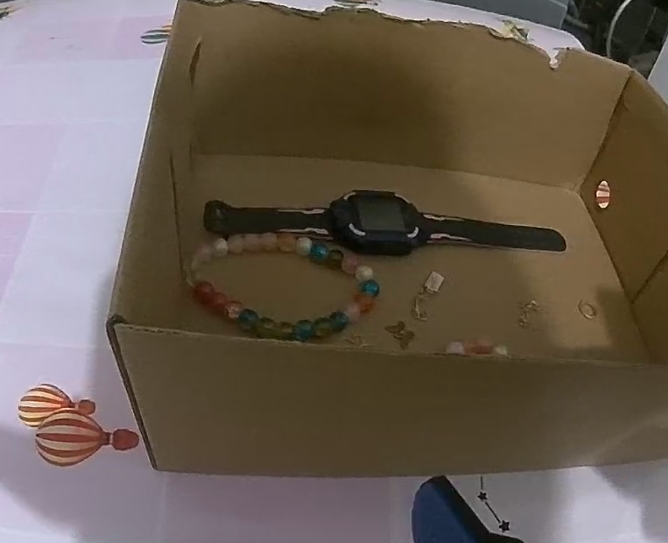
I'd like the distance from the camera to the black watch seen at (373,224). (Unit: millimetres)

Roughly 312 mm.

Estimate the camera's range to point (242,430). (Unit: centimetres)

Roughly 18.1 cm.

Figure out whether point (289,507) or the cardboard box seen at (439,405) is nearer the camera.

The cardboard box seen at (439,405).

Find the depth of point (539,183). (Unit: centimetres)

Roughly 39.5 cm.

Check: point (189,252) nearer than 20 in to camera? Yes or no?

Yes.

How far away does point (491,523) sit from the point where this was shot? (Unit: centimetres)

Roughly 22.9 cm.

